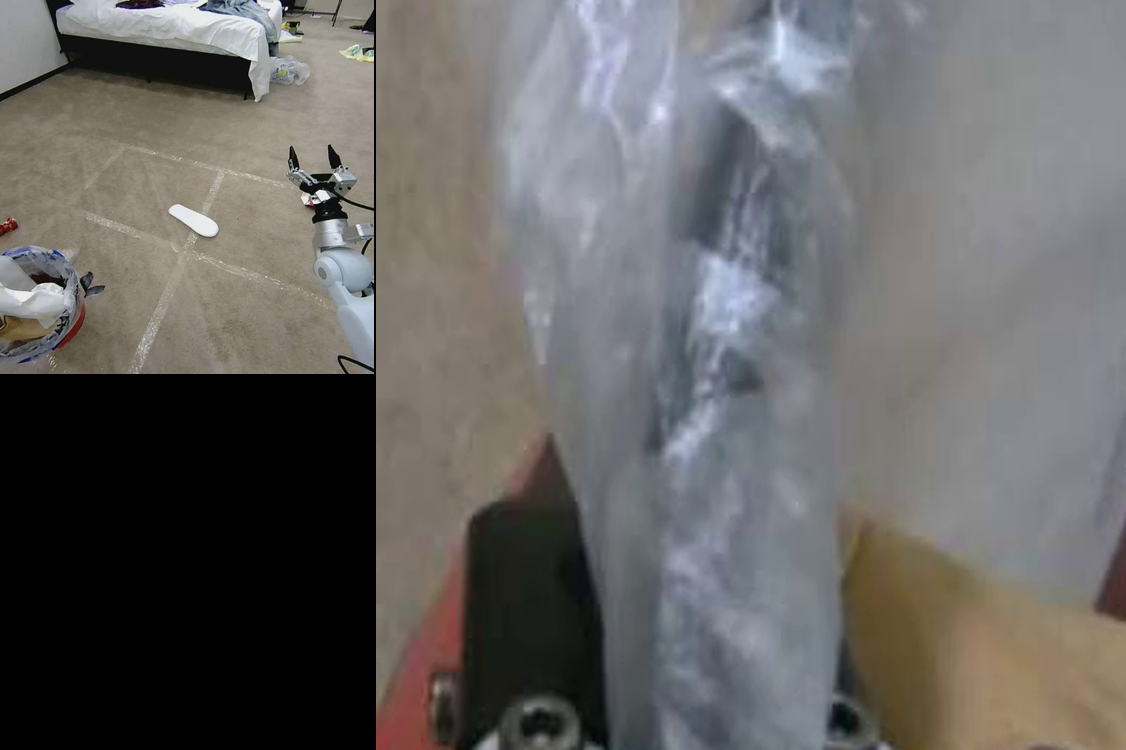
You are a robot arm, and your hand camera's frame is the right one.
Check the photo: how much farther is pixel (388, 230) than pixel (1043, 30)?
approx. 34.7 centimeters

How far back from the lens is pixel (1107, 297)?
approx. 15.6 centimeters

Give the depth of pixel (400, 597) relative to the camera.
approx. 42.3 centimeters

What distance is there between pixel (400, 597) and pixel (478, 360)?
approx. 9.6 centimeters

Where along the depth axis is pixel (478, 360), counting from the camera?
approx. 48.0 centimeters

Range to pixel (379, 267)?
approx. 47.5 centimeters

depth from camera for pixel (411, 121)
approx. 51.2 centimeters

